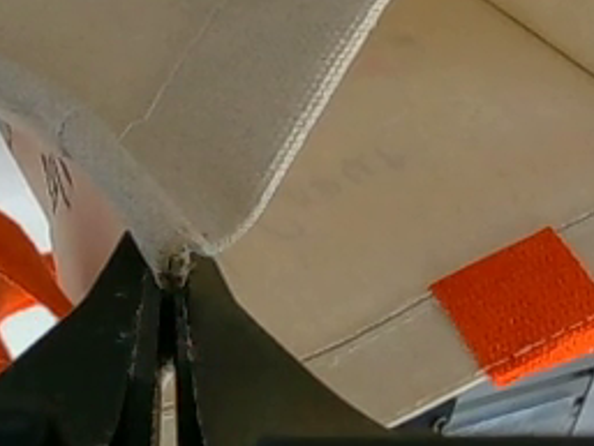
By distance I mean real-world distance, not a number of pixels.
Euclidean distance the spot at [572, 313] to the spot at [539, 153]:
0.054 meters
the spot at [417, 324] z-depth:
0.250 meters
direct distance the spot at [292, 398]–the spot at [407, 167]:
0.199 meters
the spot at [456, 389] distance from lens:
0.244 meters
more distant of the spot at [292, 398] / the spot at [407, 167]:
the spot at [407, 167]
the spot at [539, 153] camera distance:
0.284 meters
